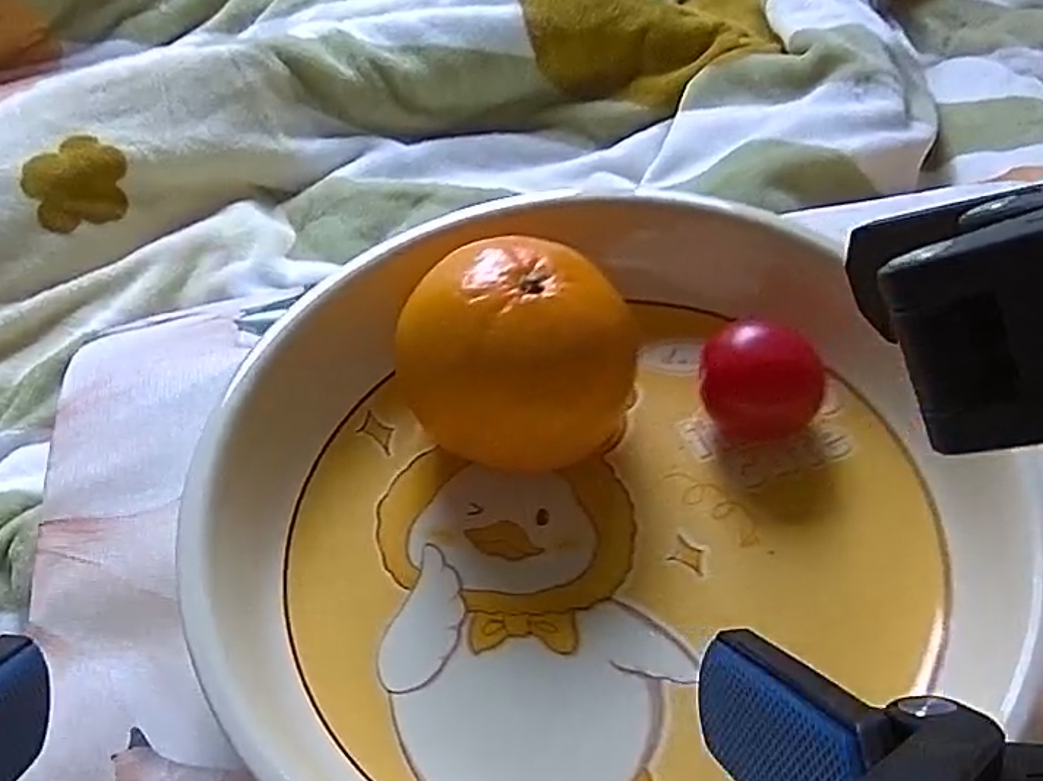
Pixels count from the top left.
Answer false or true: the red fruit @ (757, 370) is to the left of the orange @ (514, 337). Format: JSON
=> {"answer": "false"}
When the orange @ (514, 337) and the red fruit @ (757, 370) are slid together sideways, which edge of the orange @ (514, 337) makes contact, left or right? Format: JSON
=> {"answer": "right"}
Should I tell someone to clear more table space for the red fruit @ (757, 370) than for the orange @ (514, 337)? Format: JSON
=> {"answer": "no"}
Claim one says the red fruit @ (757, 370) is the smaller object; claim two says the orange @ (514, 337) is the smaller object. Which is right, claim one or claim two? Format: JSON
=> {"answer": "claim one"}
